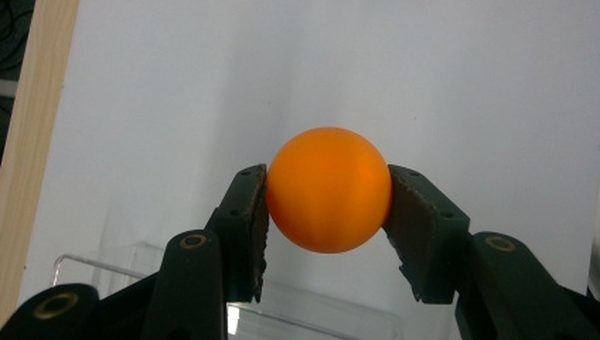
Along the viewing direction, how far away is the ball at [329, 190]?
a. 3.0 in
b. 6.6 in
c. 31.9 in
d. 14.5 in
a
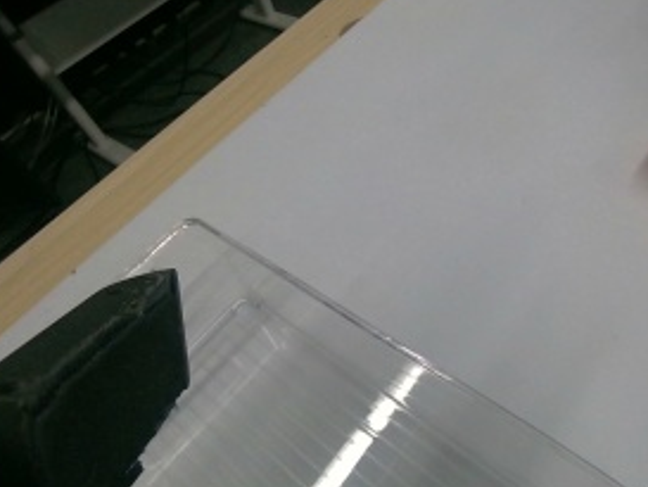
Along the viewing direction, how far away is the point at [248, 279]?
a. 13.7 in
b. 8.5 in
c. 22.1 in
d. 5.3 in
a
